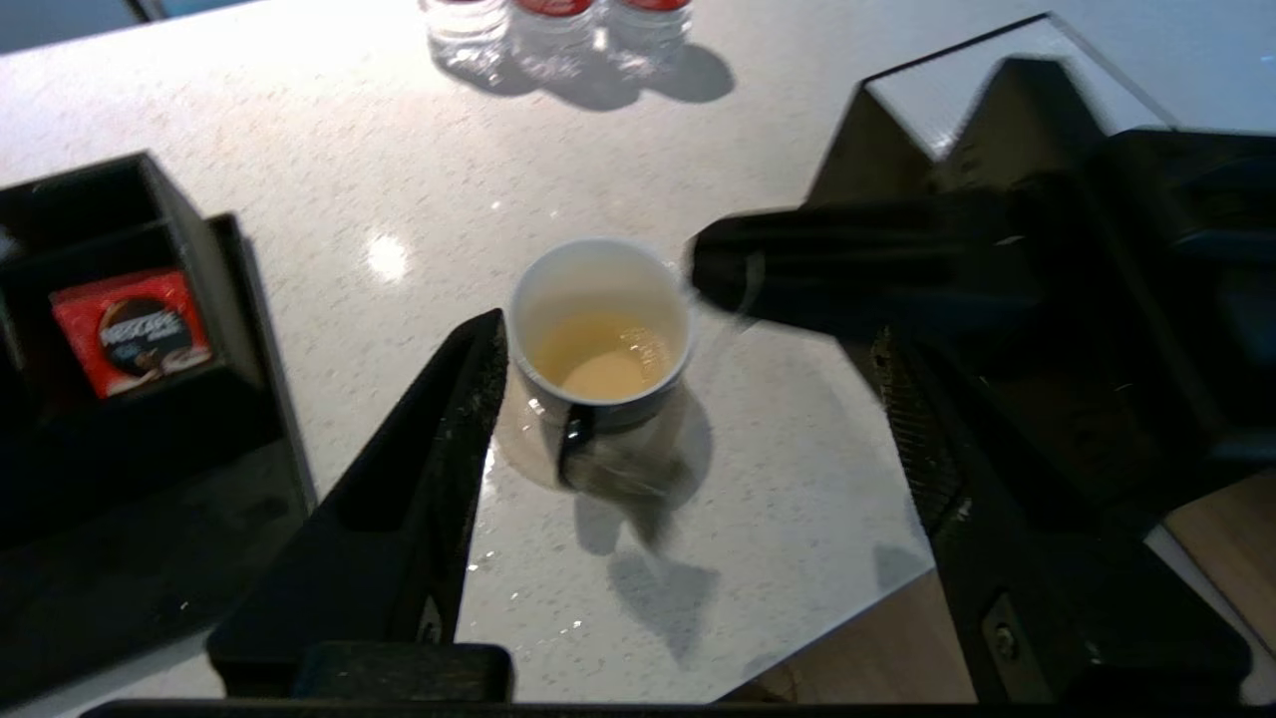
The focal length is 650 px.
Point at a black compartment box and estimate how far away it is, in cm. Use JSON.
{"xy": [157, 497], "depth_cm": 34.3}
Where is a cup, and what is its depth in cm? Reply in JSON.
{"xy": [600, 277], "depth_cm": 34.2}
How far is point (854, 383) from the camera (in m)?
0.413
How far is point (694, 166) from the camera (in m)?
0.474
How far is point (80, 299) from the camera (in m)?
0.325
